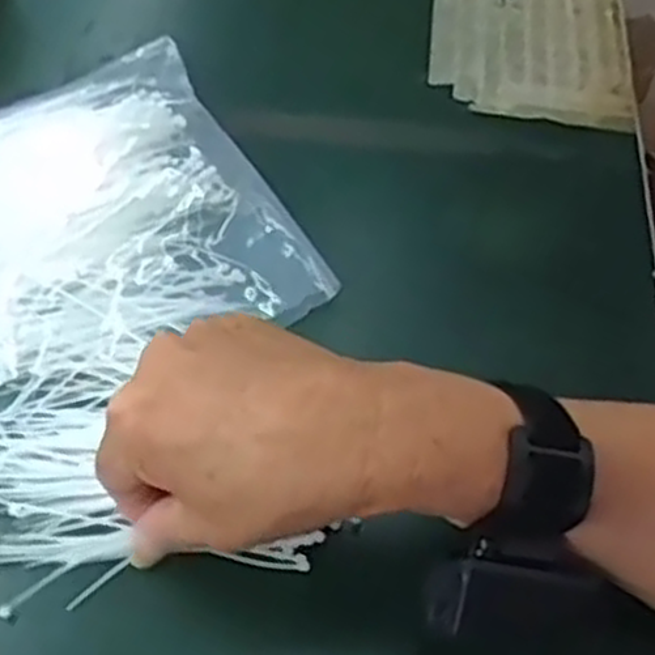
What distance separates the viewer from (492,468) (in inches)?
13.46

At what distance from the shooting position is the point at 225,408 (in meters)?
0.346

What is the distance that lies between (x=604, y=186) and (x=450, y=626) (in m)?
0.322

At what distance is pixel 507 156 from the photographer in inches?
22.71

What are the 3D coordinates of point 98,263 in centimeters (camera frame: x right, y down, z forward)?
(-11.7, -3.3, 50.2)

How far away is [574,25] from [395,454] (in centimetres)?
43.3

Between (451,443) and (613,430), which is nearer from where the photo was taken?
(451,443)

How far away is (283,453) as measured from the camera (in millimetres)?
337

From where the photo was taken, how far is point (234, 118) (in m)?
0.577

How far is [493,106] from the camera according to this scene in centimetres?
60.8

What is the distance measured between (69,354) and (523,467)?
239mm

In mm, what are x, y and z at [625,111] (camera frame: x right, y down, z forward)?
(187, -135, 603)

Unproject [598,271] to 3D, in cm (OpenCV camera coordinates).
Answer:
(15.3, -3.2, 54.1)

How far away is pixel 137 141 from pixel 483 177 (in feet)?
0.649

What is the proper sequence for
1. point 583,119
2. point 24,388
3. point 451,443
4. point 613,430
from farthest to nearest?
point 583,119, point 24,388, point 613,430, point 451,443

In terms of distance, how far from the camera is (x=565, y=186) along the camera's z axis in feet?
1.861

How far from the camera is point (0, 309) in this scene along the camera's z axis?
48.8cm

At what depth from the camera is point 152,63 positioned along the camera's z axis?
23.32 inches

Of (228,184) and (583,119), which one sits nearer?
(228,184)

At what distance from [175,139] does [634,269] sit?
26.9 cm

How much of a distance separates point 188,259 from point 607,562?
266mm

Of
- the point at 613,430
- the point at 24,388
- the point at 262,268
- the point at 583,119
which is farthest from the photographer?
the point at 583,119

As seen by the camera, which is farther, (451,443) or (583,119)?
(583,119)
